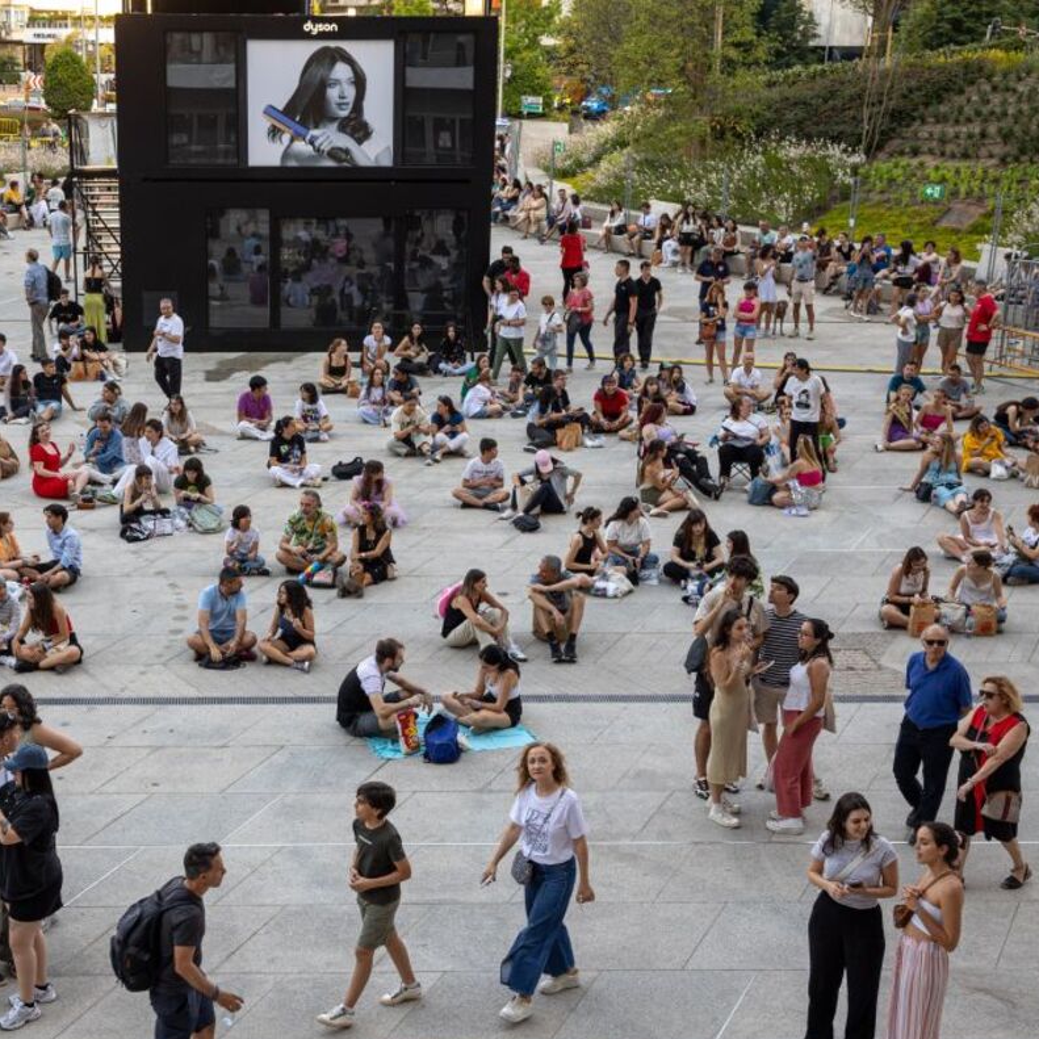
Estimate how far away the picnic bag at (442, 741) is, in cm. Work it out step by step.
Edges: (442, 712), (442, 764)
Actual size ≈ 34.9 cm
Size in pixels = 764 − 712 = 52 px
Focal length ≈ 1770 px
Depth = focal length × actual size ÷ size in pixels = 1770 × 34.9 ÷ 52 = 1187.9 cm
